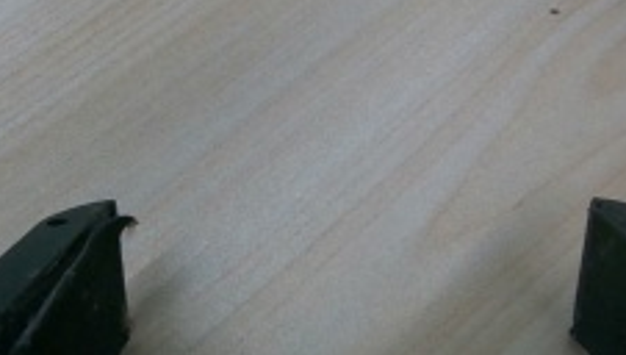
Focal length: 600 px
Q: Length of the straight line joining point (x=15, y=262) and point (x=261, y=79) (m)?
A: 0.070
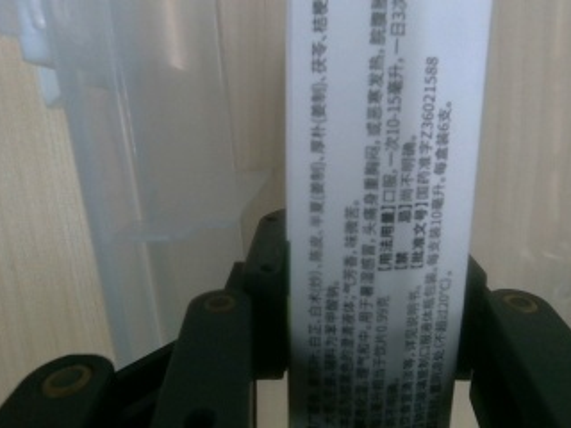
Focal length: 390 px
Q: Length of the straight line joining point (x=432, y=270) and point (x=373, y=86) (m)?
A: 0.033
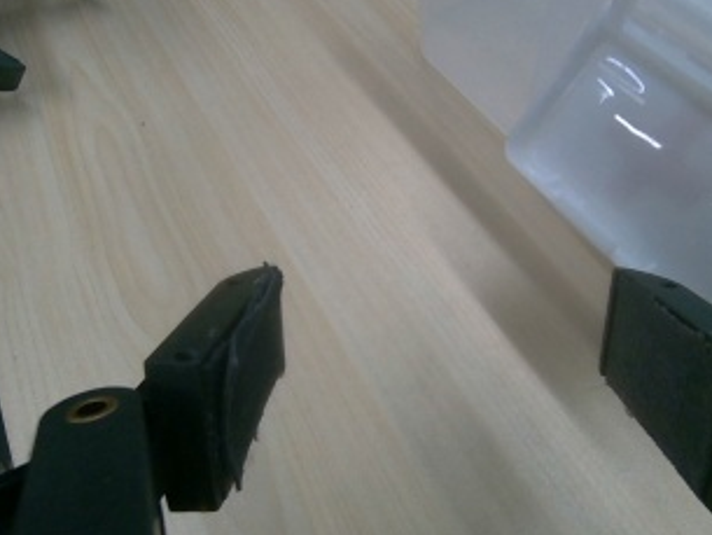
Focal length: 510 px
Q: Length of the straight line joining point (x=472, y=178) and point (x=402, y=377) (m)?
A: 0.087
